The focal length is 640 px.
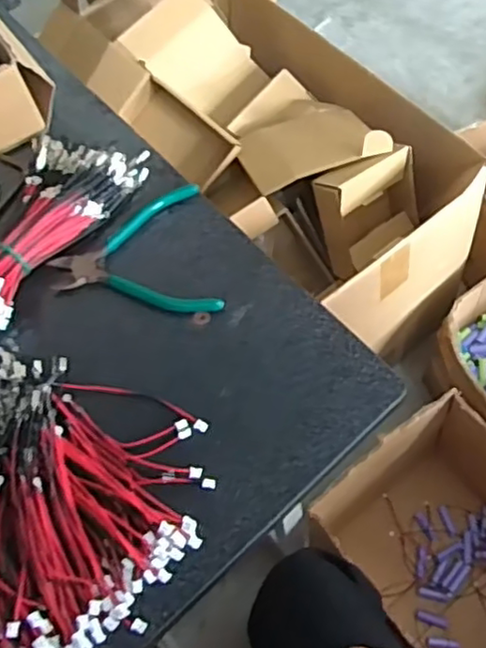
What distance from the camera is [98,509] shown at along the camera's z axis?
41.2 centimetres

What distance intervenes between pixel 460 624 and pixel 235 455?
0.803m

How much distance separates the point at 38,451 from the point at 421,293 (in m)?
0.683

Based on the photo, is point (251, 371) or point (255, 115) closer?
point (251, 371)

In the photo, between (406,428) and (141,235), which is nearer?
(141,235)

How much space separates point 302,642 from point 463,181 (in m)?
0.631

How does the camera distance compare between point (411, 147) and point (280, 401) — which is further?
point (411, 147)

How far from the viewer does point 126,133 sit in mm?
581

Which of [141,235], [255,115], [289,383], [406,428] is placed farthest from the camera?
[255,115]

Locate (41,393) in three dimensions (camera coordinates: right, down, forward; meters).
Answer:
(-0.123, 0.043, 0.456)

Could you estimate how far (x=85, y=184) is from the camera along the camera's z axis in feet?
1.726

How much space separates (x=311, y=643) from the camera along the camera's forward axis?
65.1 centimetres

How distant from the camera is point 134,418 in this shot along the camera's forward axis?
45.1cm

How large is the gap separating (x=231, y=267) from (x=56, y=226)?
0.433 ft

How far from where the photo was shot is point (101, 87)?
3.139 feet

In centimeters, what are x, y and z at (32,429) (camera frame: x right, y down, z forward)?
(-12.4, 6.3, 44.3)

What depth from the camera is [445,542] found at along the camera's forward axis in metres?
1.075

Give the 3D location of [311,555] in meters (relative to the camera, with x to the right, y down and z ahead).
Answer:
(0.078, 0.238, 0.687)

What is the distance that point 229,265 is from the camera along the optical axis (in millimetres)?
500

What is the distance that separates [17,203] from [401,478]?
0.816 m

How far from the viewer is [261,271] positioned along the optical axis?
493 millimetres

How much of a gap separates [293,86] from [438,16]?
3.287 ft

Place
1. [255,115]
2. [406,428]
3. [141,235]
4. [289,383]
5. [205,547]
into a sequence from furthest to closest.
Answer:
1. [255,115]
2. [406,428]
3. [141,235]
4. [289,383]
5. [205,547]
